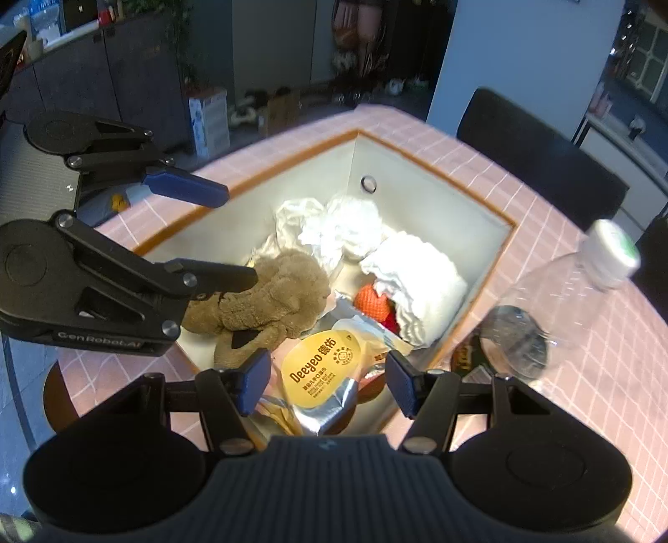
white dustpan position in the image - White dustpan not found.
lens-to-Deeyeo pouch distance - 22.2 cm.
